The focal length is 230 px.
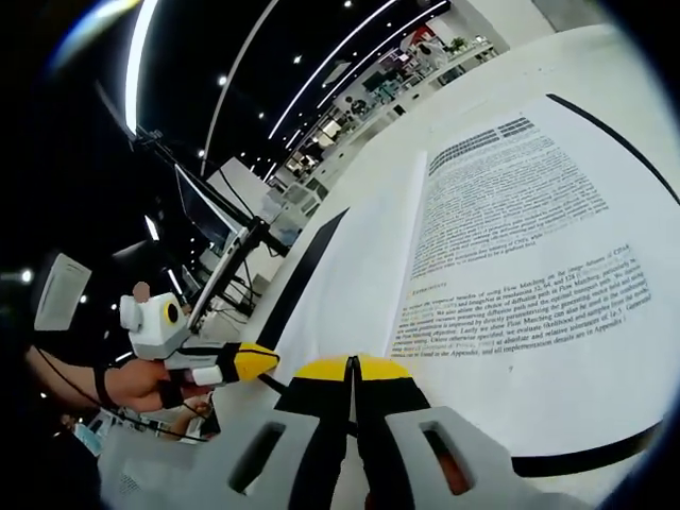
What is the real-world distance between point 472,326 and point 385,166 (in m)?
0.40

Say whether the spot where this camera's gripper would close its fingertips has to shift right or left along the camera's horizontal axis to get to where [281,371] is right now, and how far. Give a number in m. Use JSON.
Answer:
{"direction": "left", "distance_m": 0.073}

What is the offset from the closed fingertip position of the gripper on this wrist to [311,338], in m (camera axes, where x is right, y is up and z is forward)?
(-0.038, -0.010, 0.069)

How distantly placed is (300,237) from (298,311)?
0.38m

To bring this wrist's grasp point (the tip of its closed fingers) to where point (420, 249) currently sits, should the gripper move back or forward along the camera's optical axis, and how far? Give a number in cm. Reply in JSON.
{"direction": "forward", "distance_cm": 3.0}

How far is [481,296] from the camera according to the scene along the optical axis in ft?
0.30

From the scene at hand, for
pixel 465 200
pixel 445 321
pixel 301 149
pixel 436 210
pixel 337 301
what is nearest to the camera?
pixel 445 321

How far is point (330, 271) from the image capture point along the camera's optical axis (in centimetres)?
26.8

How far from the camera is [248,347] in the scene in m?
0.23

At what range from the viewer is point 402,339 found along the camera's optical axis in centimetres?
11.5

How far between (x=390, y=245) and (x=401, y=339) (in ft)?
0.31

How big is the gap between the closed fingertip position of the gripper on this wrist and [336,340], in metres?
0.04

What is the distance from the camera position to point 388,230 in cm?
21.6

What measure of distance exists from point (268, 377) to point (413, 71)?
4.86 meters

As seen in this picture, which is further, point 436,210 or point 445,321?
point 436,210

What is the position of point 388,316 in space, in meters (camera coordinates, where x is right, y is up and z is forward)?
(0.025, -0.035, 0.137)

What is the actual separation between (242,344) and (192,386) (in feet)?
0.27

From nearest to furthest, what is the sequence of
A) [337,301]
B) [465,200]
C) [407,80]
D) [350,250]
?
[465,200] < [337,301] < [350,250] < [407,80]

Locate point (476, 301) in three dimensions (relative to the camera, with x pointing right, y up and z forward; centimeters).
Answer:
(6.0, -1.9, 9.3)

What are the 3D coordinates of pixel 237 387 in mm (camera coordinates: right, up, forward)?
(-174, -199, 280)

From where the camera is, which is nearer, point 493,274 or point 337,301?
point 493,274

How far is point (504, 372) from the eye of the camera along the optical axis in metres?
0.06

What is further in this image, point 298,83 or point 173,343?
point 298,83

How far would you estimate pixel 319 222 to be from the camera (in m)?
0.55

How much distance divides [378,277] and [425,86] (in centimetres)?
227.2

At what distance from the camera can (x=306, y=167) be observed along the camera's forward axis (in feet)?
16.21

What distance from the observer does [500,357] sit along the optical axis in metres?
0.07
